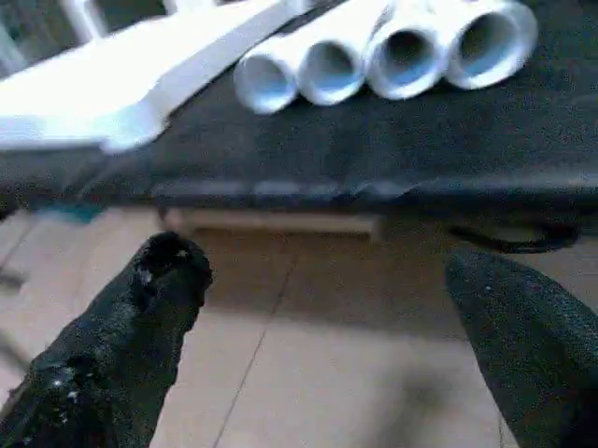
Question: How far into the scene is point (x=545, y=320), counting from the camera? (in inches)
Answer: 2.6in

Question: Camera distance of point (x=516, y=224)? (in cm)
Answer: 23.9cm

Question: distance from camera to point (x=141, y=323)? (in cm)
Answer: 7.1cm

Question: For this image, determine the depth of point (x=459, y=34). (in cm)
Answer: 28.4cm

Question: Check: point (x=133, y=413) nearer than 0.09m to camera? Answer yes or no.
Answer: Yes

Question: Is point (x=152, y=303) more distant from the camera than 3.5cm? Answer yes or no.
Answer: Yes

